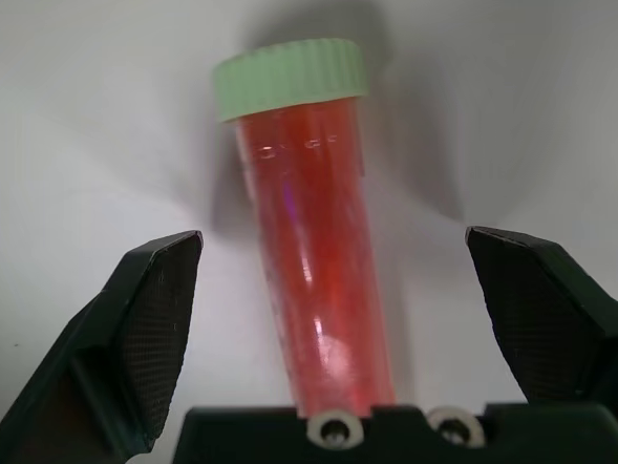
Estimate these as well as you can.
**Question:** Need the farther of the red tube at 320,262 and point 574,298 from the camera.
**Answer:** The red tube at 320,262

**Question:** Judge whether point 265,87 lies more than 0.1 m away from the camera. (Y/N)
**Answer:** N

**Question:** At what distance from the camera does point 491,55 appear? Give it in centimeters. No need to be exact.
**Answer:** 10 cm

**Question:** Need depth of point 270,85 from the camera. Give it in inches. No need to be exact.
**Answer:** 3 in

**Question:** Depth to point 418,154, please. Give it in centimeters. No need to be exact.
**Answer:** 10 cm

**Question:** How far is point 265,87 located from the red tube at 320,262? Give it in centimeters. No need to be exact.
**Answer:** 4 cm

